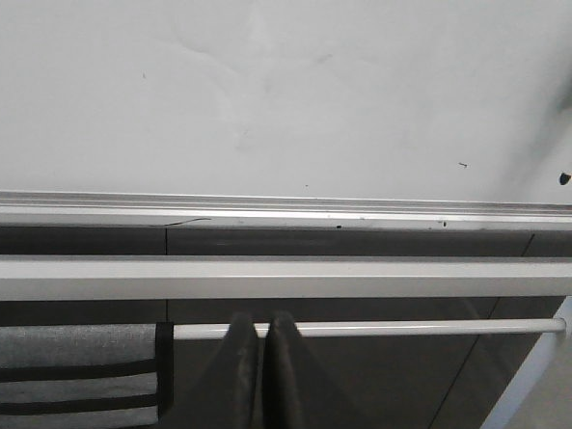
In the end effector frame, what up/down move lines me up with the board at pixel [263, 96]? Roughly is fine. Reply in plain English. Seen from the wrist camera, the board at pixel [263, 96] sits off the gripper axis vertically, at 4 cm up.
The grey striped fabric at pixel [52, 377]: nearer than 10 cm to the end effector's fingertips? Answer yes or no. no
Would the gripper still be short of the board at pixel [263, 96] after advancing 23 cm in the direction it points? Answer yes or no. no
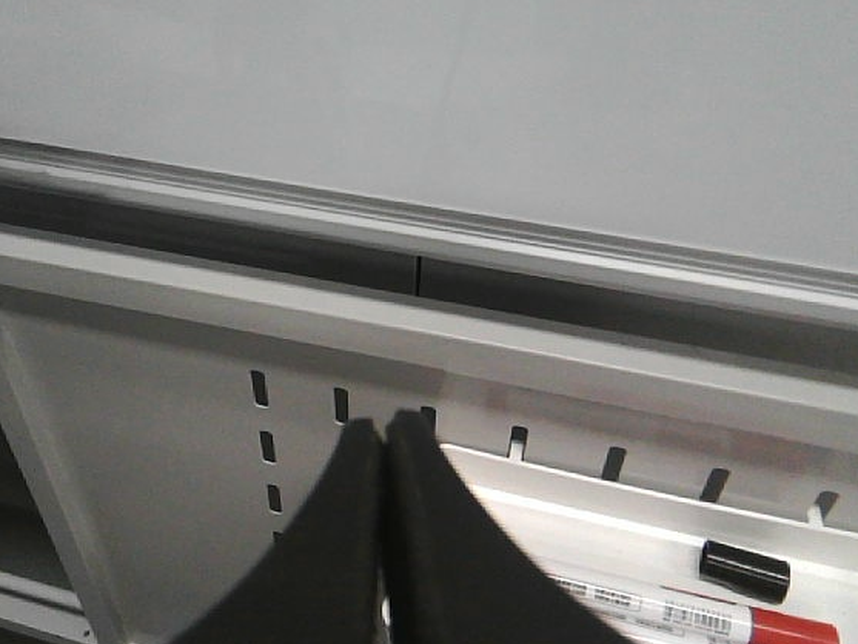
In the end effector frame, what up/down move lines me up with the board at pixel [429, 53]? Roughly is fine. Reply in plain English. Seen from the wrist camera, the board at pixel [429, 53] sits off the gripper axis vertically, at 5 cm up.
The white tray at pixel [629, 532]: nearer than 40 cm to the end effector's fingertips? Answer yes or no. yes
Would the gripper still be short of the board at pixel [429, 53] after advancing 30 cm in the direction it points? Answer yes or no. no
